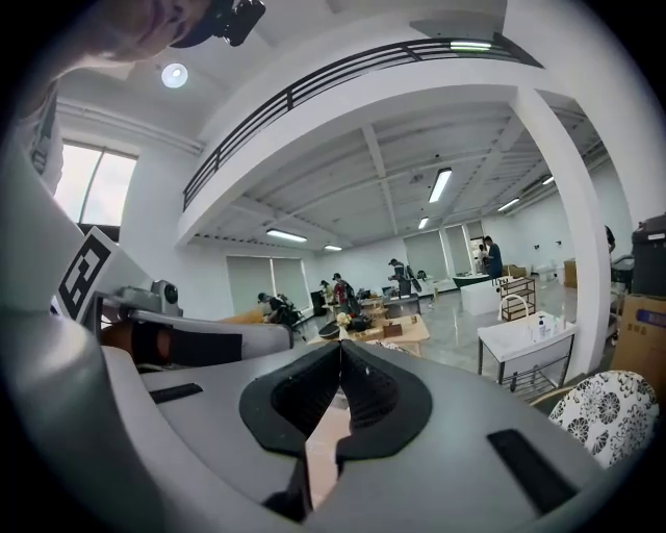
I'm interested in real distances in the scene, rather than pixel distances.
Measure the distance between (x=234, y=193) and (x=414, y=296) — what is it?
372.7 centimetres

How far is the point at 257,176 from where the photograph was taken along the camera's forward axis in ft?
4.634

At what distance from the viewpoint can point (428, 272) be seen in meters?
4.794

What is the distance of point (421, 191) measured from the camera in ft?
9.455

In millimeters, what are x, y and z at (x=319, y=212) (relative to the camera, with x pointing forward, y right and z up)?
(3243, -390, 1133)

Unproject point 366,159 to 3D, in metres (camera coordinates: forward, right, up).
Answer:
(1.843, 0.377, 1.410)

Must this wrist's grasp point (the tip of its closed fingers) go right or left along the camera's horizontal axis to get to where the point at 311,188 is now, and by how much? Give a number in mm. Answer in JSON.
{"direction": "left", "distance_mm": 417}

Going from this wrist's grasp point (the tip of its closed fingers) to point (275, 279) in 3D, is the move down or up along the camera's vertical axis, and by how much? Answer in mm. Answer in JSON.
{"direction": "down", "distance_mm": 386}

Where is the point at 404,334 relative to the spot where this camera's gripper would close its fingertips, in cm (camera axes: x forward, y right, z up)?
(139.4, 69.5, -66.4)

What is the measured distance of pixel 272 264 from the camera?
193.26 inches

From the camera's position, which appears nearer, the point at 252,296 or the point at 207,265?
the point at 207,265

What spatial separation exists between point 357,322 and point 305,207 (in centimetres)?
192.1

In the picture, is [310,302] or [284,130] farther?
[310,302]

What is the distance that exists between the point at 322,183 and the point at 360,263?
320.8 cm

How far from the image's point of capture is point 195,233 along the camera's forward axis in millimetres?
2162

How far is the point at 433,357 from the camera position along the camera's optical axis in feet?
6.375

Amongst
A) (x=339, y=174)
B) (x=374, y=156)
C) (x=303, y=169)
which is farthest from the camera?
(x=339, y=174)

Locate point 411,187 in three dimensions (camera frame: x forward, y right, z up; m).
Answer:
(2.705, 1.414, 1.511)

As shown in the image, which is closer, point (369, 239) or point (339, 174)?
point (339, 174)

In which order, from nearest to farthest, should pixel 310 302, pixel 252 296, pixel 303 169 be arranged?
pixel 303 169, pixel 252 296, pixel 310 302

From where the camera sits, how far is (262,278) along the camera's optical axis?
4.588 meters

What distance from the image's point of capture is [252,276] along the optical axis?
4.238 metres

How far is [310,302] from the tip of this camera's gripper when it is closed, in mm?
5609

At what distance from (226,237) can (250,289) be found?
156.4 centimetres

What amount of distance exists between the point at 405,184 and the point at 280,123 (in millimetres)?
2278

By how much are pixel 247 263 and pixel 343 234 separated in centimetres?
302.2

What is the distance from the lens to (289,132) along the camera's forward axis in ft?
3.643
